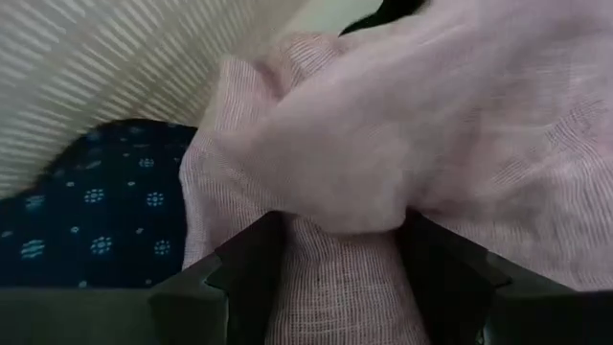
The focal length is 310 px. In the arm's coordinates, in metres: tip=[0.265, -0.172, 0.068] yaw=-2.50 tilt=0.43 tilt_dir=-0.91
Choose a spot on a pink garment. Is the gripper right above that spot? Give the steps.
Pink garment: at (326, 207)
Where the gripper would land: (340, 227)
Gap right in the image ≈ -0.005 m
Gap up in the image ≈ 0.008 m
Image right, in the arm's axes = (cos(yaw), sin(yaw)) = (cos(-2.50), sin(-2.50)) = (-0.801, -0.598)
Image up, in the arm's axes = (-sin(yaw), cos(yaw)) = (0.598, -0.801)
Move = gap right × image right + gap up × image up = -0.005 × (-0.801, -0.598) + 0.008 × (0.598, -0.801) = (0.009, -0.003) m
Goal = tip + move = (0.265, -0.172) + (0.009, -0.003) = (0.274, -0.175) m
Length of the move = √(0.009² + (-0.003)²) = 0.009 m
Lined up (within 0.02 m)? 0.009 < 0.02, so yes
